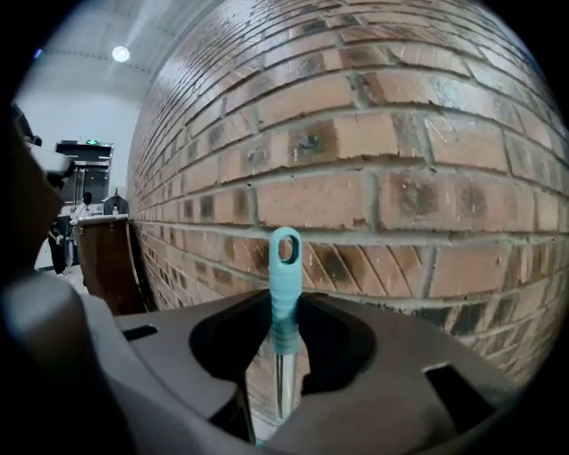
between the point at x=301, y=215 and the grip at x=284, y=307 which is further from camera
Answer: That's the point at x=301, y=215.
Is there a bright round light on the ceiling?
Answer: Yes, at the upper left
From where this photo was taken, how far away is the point at x=221, y=139, in centimetres?
Answer: That's 18 cm.
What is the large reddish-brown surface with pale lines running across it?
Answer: A brick wall
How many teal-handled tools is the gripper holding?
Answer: One
